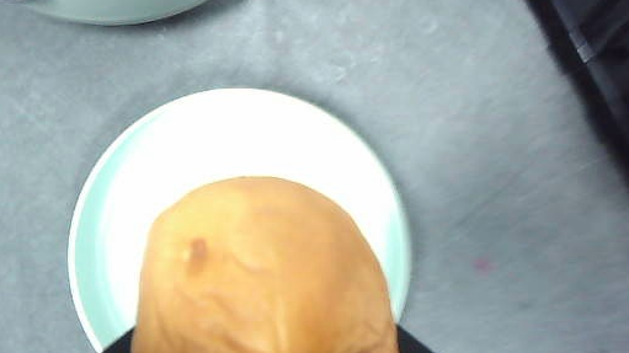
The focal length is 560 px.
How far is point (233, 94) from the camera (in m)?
0.346
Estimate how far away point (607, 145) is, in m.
0.378
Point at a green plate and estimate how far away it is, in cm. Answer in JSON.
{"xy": [123, 196], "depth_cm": 34.1}
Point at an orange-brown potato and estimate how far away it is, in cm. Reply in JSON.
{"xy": [265, 337], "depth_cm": 8.5}
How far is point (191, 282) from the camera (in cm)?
9.2
